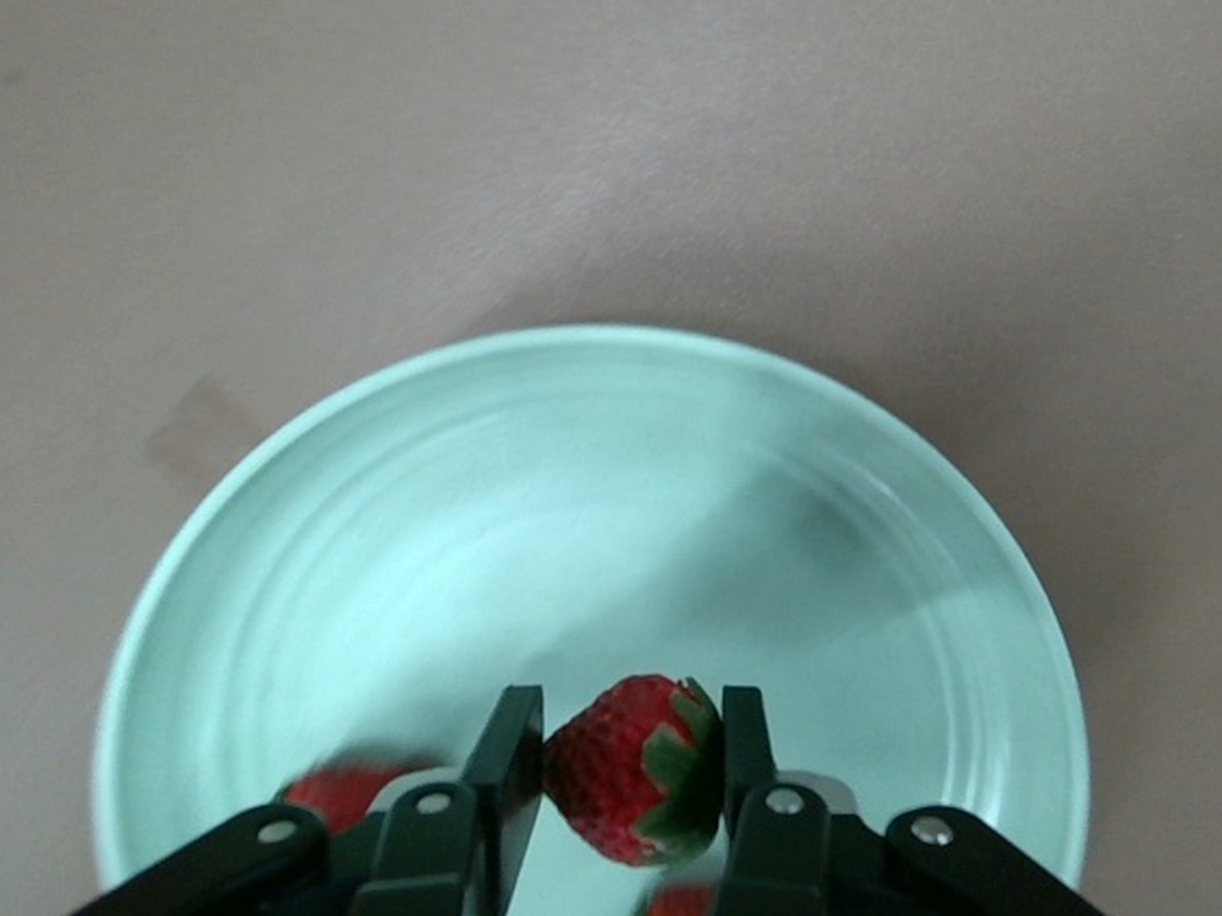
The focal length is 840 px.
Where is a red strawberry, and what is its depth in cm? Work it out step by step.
Pixel: (628, 767)
Endpoints: (633, 676), (633, 864)
Span in the image = 864 − 676 = 188 px
Real span ≈ 3.1 cm
Depth = focal length × real span / span in the image = 840 × 3.1 / 188 = 13.9 cm
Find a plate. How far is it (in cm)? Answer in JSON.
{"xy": [634, 476], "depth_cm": 18.0}
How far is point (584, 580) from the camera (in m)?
0.184
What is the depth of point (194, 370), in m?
0.180
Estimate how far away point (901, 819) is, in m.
0.112
